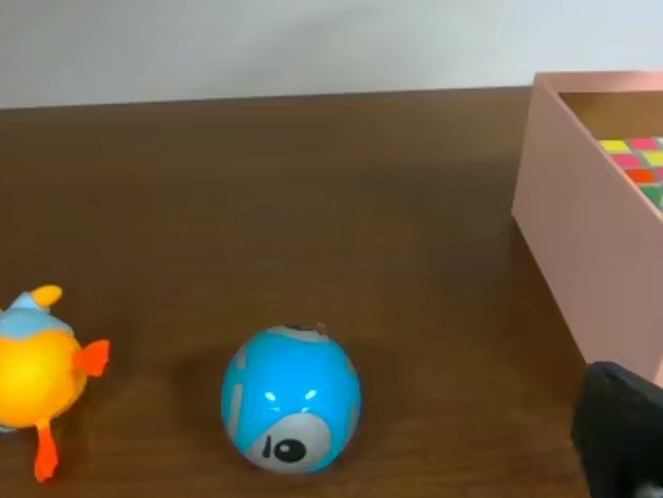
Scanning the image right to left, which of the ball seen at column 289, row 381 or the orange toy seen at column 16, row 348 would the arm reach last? the orange toy
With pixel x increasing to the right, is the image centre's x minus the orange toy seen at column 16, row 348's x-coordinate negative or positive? positive
